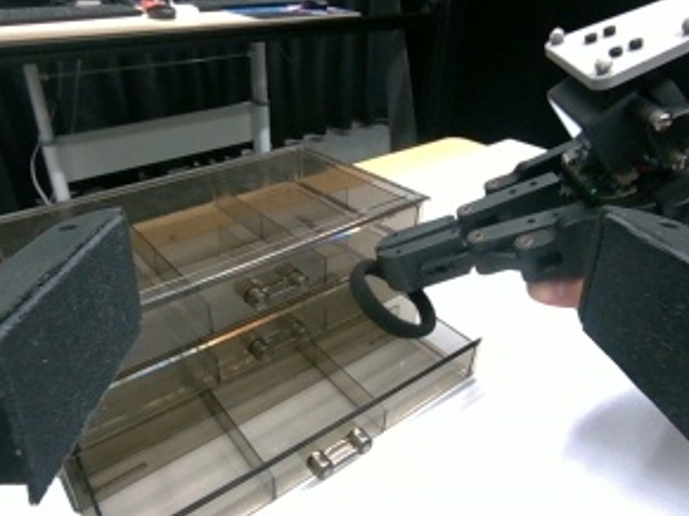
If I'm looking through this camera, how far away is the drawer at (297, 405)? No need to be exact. 30 cm.
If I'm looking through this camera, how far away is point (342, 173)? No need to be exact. 37 cm.
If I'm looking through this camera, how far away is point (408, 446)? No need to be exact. 29 cm.
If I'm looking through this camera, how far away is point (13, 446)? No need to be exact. 6 cm.
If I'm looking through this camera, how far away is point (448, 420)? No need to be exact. 31 cm.
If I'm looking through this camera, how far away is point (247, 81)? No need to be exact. 207 cm.
